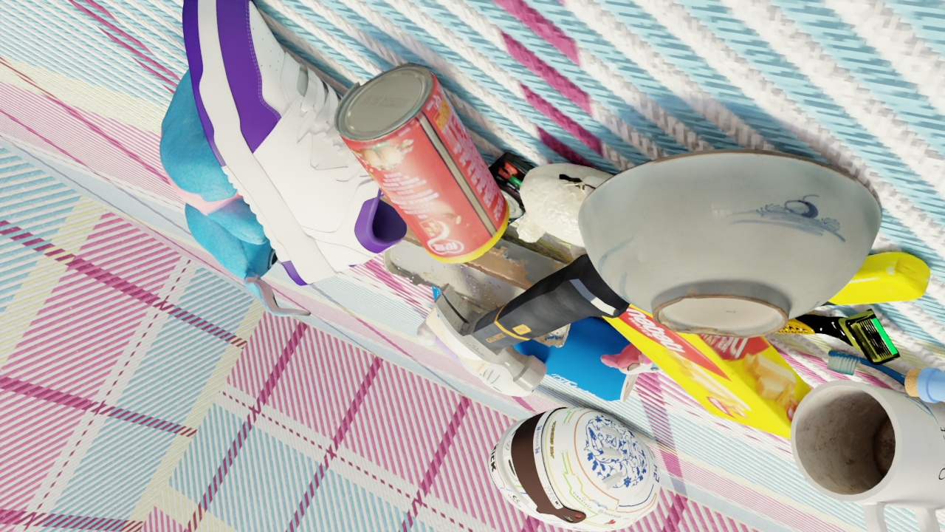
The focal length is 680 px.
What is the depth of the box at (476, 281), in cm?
66.4
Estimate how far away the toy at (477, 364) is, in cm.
108.5
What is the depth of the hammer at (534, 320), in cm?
57.2
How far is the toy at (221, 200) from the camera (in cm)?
58.2
